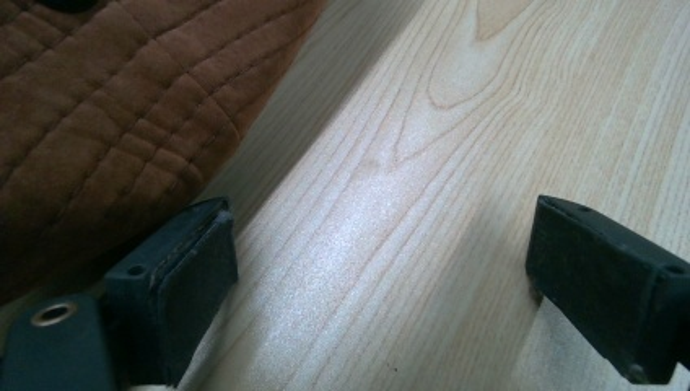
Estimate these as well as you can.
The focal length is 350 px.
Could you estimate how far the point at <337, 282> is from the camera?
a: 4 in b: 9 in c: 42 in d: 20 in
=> a
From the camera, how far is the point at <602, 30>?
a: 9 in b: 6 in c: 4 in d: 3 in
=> b
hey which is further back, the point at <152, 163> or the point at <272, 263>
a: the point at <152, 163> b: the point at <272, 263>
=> b
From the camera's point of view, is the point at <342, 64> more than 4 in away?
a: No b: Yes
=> b
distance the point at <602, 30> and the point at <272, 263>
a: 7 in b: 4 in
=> a
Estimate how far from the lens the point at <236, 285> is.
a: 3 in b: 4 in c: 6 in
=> b
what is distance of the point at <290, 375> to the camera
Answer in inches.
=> 4 in
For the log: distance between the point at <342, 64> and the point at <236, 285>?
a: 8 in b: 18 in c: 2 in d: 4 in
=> d
